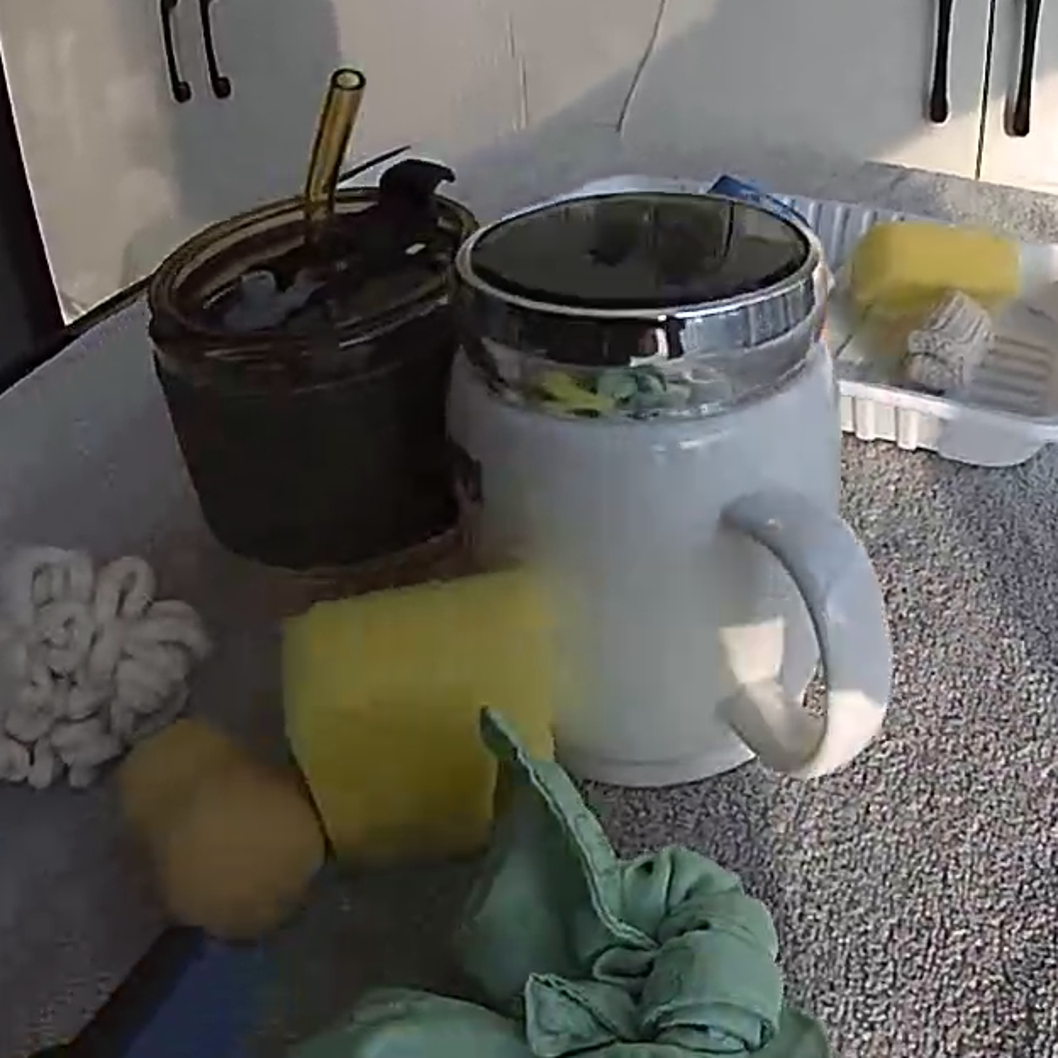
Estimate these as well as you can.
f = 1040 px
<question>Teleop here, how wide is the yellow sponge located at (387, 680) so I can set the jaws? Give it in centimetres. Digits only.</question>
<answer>5.1</answer>
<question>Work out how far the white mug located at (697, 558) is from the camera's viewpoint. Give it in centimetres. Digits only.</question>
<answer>20.6</answer>
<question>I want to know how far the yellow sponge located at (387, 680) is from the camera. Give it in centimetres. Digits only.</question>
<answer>18.7</answer>
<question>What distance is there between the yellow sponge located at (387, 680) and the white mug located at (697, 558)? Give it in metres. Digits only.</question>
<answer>0.065</answer>
